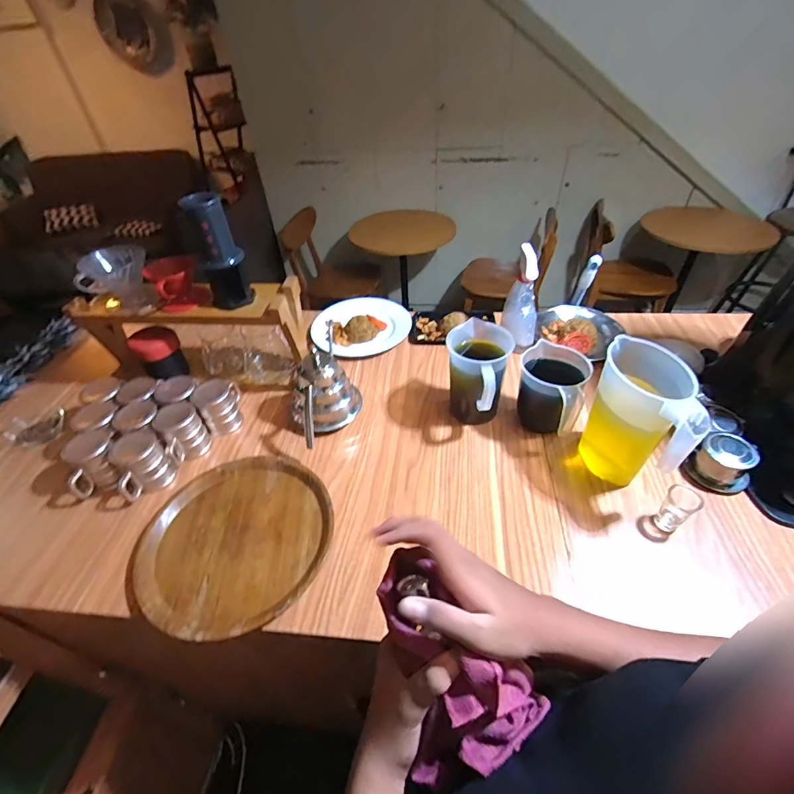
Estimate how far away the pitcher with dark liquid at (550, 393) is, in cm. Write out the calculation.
Edges: (544, 339), (544, 434)
Physical size ≈ 17.6 cm
Apparent size = 434 - 339 = 95 px
Focal length ≈ 400 px
Depth = focal length · physical size / apparent size = 400 · 17.6 / 95 = 74.1 cm
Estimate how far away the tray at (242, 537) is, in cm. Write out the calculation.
Edges: (133, 549), (328, 549)
Physical size ≈ 30.6 cm
Apparent size = 328 - 133 = 195 px
Depth = focal length · physical size / apparent size = 400 · 30.6 / 195 = 62.8 cm
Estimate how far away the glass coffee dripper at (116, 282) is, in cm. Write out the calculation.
Edges: (76, 286), (148, 286)
Physical size ≈ 14.2 cm
Apparent size = 148 - 76 = 72 px
Depth = focal length · physical size / apparent size = 400 · 14.2 / 72 = 78.9 cm
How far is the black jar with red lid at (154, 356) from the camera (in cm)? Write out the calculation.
Edges: (147, 327), (167, 379)
Physical size ≈ 12.1 cm
Apparent size = √((167 - 147)² + (379 - 327)²) = 56 px
Depth = focal length · physical size / apparent size = 400 · 12.1 / 56 = 86.4 cm
